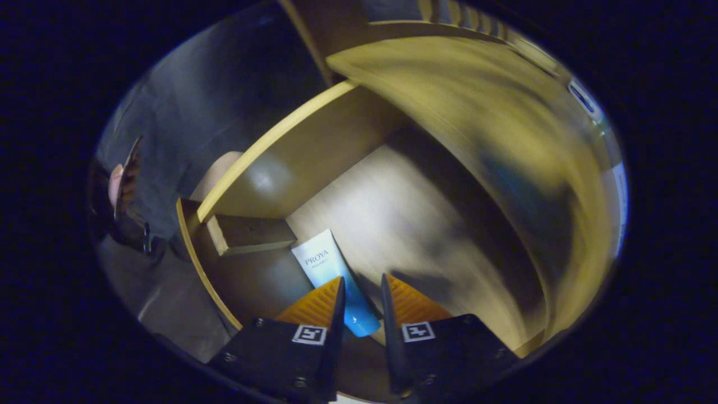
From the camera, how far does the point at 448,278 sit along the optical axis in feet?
0.540

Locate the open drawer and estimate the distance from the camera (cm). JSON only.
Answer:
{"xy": [392, 213], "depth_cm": 18.8}

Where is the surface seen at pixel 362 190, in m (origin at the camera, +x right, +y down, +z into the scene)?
(-0.003, -0.024, 0.198)

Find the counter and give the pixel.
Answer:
[477, 101]

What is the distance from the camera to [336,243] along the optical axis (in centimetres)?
19.6

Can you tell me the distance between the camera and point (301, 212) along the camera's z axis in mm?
207

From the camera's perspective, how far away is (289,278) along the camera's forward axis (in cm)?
17.1

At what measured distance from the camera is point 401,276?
17.7cm

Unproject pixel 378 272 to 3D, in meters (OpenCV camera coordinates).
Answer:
(0.015, 0.076, 0.184)

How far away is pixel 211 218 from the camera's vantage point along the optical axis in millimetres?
106

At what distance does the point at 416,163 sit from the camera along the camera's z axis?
183 mm

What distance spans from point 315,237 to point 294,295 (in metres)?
0.078

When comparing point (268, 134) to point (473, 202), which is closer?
point (268, 134)

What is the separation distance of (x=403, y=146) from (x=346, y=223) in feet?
0.377

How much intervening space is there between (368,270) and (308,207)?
0.346 ft

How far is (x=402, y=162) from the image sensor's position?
187 mm

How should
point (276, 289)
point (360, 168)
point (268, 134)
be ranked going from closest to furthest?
point (268, 134) < point (276, 289) < point (360, 168)

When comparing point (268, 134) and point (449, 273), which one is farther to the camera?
point (449, 273)

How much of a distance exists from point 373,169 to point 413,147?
53 millimetres
